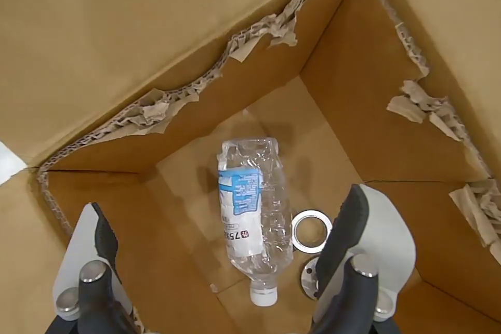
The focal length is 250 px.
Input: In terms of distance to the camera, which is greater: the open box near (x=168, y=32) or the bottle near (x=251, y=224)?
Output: That's the bottle.
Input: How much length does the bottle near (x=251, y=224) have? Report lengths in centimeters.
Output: It's about 17.6cm long.
